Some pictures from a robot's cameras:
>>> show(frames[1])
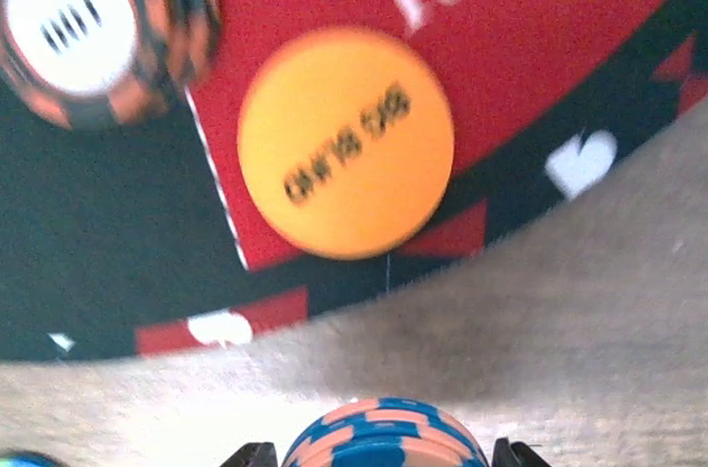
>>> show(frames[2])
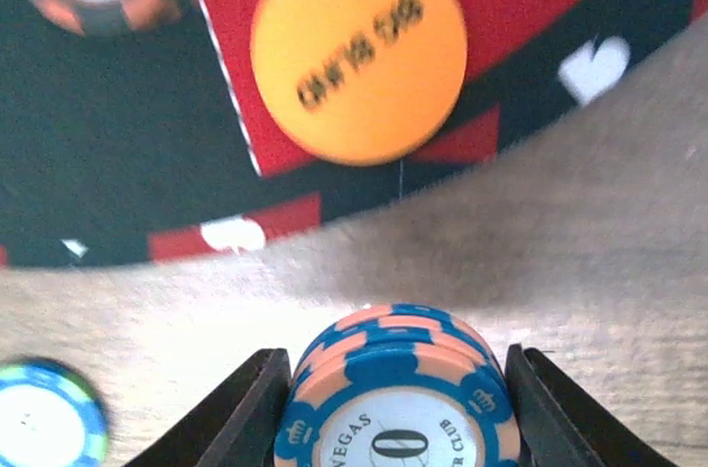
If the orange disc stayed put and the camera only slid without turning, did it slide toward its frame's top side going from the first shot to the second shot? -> No
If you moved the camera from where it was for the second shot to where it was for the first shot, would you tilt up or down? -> Up
